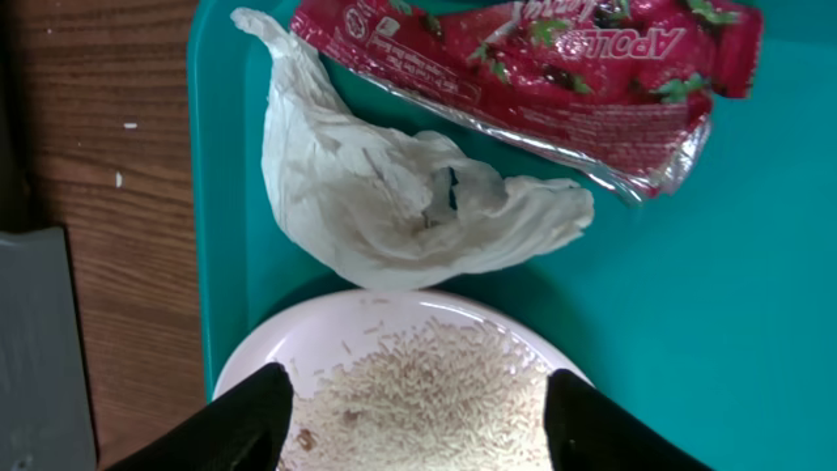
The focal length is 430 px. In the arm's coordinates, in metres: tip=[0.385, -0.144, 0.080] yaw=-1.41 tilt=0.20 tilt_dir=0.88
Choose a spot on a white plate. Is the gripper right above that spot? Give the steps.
White plate: at (304, 335)
Spot straight below the gripper: (438, 286)
Offset right in the image ≈ -0.061 m
Offset up in the image ≈ -0.037 m
Image right, in the arm's axes = (cos(yaw), sin(yaw)) = (cos(-1.41), sin(-1.41)) = (0.160, -0.987)
Image up, in the arm's axes = (-sin(yaw), cos(yaw)) = (0.987, 0.160)
Move = offset right × image right + offset up × image up = -0.061 × (0.160, -0.987) + (-0.037) × (0.987, 0.160) = (-0.046, 0.054) m
Target = tip + move = (0.385, -0.144) + (-0.046, 0.054) = (0.339, -0.090) m
Distance to move = √((-0.046)² + 0.054²) = 0.071 m
Lined up (within 0.02 m)? 0.071 ≥ 0.02, so no
